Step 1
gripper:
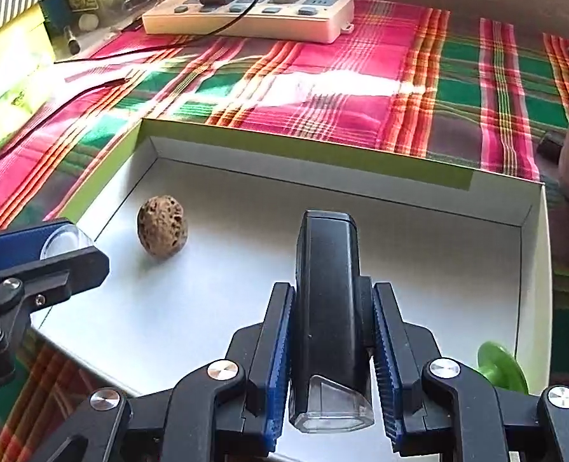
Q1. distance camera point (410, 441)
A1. Close to 0.067 m.

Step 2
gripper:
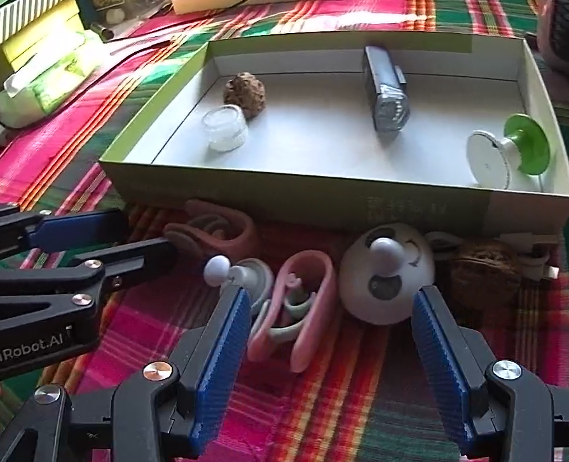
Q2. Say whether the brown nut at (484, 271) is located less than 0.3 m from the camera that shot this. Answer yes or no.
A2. Yes.

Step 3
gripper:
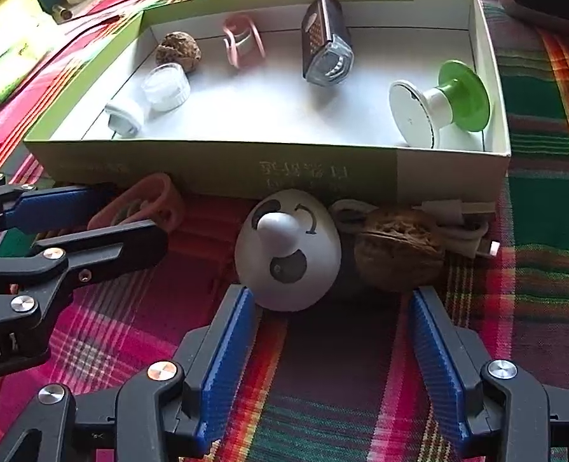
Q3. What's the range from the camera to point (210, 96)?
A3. About 0.218 m from the camera.

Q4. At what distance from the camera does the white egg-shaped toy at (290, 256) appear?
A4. About 0.125 m from the camera.

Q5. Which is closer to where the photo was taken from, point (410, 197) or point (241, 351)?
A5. Point (241, 351) is the nearer one.

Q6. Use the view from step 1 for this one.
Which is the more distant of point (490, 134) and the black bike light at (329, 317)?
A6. Point (490, 134) is further away.

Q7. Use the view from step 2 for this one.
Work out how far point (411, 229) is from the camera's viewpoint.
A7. Roughly 0.154 m from the viewpoint.

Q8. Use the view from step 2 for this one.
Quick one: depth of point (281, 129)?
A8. Roughly 0.242 m.

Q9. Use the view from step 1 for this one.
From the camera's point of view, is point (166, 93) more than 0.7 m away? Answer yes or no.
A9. No.

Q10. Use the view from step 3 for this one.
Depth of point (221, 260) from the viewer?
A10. Around 0.155 m.

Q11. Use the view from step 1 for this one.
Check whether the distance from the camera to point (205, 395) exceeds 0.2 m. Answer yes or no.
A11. No.

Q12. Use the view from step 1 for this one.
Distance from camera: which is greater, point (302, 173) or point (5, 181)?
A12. Point (5, 181) is further.

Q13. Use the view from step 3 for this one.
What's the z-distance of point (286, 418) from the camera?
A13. Roughly 0.116 m.

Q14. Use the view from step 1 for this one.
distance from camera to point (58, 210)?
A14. About 0.250 m.

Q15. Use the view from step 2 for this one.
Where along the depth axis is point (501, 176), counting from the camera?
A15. The camera is 0.156 m from point (501, 176).

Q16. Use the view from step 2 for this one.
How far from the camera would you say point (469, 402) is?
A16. It's about 0.068 m away.

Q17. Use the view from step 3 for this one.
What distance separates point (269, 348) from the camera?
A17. 0.131 m, roughly.

